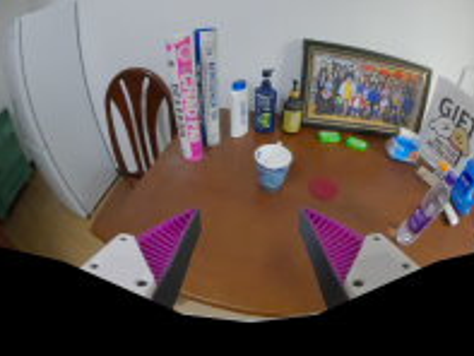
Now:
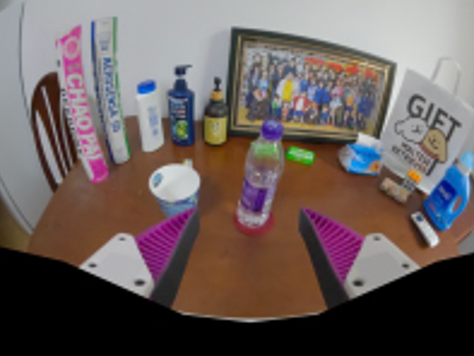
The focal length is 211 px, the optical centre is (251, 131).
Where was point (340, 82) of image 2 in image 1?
[388, 85]
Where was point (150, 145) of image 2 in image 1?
[238, 132]
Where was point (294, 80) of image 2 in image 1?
[352, 83]
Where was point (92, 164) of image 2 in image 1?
[192, 146]
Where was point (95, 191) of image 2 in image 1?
[191, 167]
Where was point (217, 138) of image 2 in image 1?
[293, 127]
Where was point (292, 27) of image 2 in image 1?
[350, 39]
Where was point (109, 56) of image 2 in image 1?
[213, 60]
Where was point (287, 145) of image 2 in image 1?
[346, 135]
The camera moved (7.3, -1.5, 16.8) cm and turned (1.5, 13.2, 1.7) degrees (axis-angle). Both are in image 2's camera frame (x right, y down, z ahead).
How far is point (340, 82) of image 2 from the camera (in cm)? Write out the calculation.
In image 1: (388, 85)
Lens distortion: too large to triangulate
Depth ≈ 65.9 cm
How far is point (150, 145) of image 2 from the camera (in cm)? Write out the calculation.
In image 1: (238, 132)
Lens distortion: too large to triangulate
Depth ≈ 56.3 cm
